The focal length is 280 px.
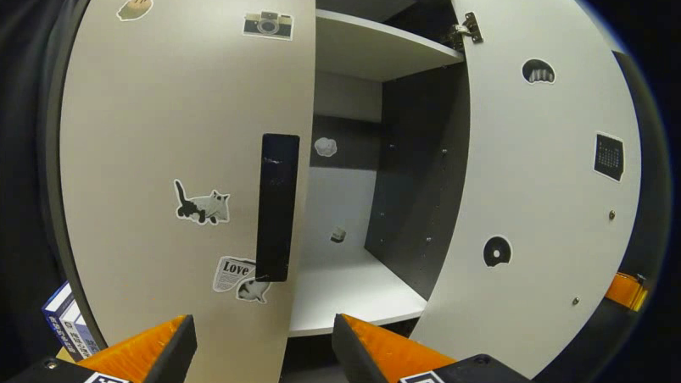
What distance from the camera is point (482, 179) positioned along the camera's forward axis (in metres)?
0.328

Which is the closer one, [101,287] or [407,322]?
[101,287]

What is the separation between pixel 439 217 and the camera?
1.376 feet

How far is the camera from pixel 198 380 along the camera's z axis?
264mm

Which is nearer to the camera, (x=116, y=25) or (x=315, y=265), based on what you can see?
(x=116, y=25)

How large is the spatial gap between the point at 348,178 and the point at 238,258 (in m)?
0.378

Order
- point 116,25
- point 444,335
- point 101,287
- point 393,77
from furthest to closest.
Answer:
point 393,77 > point 444,335 > point 101,287 > point 116,25

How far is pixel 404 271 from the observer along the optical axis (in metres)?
0.489

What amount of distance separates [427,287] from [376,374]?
379 millimetres

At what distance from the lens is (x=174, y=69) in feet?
0.592

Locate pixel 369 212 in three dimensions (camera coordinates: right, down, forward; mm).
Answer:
(68, 53, 624)

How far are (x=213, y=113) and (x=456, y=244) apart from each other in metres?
0.358

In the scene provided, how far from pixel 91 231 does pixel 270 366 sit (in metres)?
0.310

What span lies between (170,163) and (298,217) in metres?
0.125

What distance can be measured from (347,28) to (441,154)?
25.3cm

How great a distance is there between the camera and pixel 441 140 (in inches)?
16.38

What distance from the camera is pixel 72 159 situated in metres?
0.151

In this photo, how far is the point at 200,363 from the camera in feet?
0.841

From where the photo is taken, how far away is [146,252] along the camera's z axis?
0.201 meters

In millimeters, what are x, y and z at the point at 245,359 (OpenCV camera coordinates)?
(-109, 256, 280)

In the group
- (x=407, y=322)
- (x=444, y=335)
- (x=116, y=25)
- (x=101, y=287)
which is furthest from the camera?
(x=407, y=322)

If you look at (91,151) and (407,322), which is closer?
(91,151)

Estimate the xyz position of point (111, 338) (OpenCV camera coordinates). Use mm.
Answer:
(-265, 212, 196)
